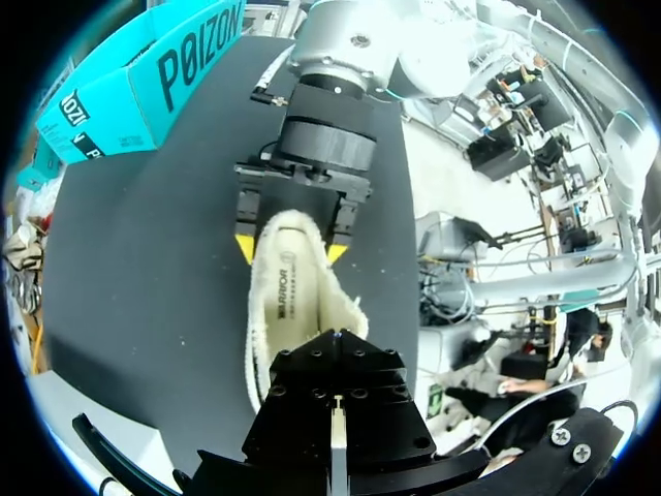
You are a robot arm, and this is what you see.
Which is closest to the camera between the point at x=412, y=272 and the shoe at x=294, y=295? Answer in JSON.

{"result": "shoe at x=294, y=295"}

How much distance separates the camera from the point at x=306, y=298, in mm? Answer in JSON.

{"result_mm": 231}

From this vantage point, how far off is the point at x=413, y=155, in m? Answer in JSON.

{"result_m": 1.454}

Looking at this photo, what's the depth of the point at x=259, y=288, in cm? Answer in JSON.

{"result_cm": 17.9}

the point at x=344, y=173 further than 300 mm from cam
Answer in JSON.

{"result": false}

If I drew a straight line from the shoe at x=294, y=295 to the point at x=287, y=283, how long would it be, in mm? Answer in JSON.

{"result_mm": 14}

